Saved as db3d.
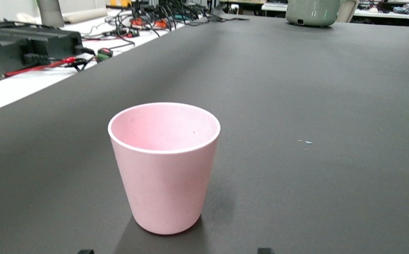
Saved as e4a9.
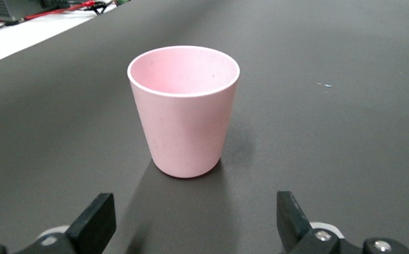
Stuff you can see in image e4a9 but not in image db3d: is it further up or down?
down
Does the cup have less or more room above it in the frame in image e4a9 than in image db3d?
less
